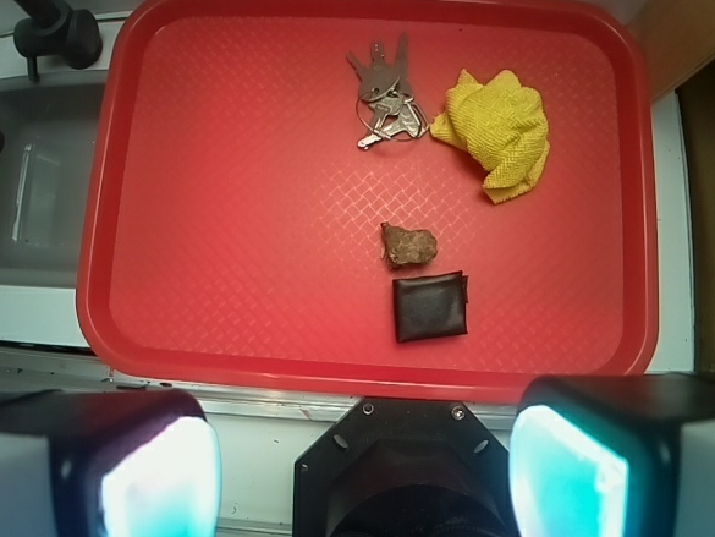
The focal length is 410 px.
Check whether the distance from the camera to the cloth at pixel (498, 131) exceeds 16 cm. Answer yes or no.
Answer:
Yes.
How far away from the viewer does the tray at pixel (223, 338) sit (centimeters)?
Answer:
29.0 cm.
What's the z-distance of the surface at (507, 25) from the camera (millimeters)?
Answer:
311 mm.
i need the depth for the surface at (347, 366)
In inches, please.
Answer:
11.2 in.
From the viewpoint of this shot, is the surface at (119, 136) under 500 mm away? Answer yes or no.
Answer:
Yes.
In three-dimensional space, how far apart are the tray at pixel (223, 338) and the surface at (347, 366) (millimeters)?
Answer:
93 mm.
